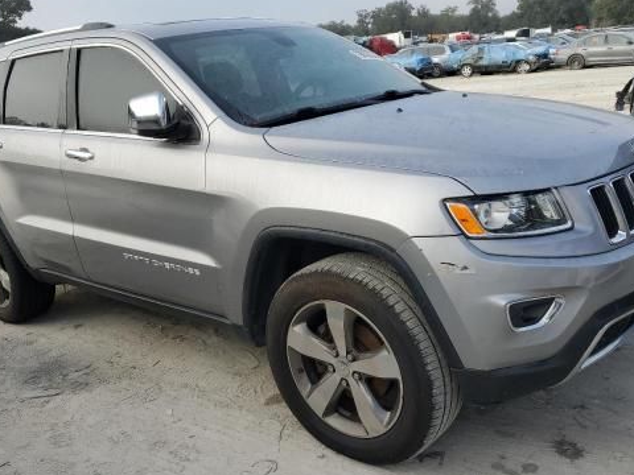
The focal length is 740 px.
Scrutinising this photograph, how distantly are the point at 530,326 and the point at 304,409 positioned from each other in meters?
1.07

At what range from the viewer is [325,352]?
2949mm

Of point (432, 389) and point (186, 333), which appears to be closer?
point (432, 389)

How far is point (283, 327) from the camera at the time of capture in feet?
9.95

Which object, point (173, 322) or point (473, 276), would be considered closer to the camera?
point (473, 276)

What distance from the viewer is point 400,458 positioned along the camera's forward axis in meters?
2.88

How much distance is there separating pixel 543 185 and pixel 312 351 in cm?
110

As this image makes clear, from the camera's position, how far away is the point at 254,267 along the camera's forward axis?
3.11 metres

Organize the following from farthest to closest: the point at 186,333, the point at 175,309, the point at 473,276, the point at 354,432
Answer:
the point at 186,333, the point at 175,309, the point at 354,432, the point at 473,276

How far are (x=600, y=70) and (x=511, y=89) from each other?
301 inches

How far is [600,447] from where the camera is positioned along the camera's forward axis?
3005 mm

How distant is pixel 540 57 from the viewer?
2993 centimetres

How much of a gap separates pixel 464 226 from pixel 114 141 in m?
1.91

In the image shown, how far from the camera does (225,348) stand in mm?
4295

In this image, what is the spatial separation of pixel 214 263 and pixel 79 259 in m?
1.13

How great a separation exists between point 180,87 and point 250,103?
32 cm

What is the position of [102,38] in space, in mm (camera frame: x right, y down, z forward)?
(-1101, -1018, 3830)

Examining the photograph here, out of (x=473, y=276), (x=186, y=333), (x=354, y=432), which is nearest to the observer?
(x=473, y=276)

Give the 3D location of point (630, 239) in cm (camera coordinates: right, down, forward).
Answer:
(114, 1, 272)

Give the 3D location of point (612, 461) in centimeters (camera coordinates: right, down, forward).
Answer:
(115, 88, 291)

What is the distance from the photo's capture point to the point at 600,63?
28.6 m

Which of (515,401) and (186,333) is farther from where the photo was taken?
(186,333)

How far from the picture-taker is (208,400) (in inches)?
146
